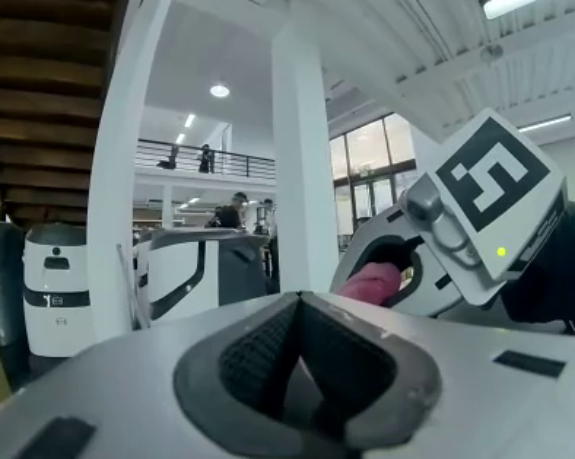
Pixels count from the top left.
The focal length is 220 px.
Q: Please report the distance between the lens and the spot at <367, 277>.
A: Around 17.4 cm.
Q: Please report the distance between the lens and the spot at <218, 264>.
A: Around 124.3 cm.
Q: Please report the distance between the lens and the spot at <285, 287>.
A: Around 118.2 cm.
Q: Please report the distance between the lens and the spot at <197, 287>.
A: Around 118.5 cm.
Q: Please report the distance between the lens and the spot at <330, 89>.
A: Around 529.3 cm.
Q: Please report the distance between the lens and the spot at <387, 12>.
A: Around 108.0 cm.
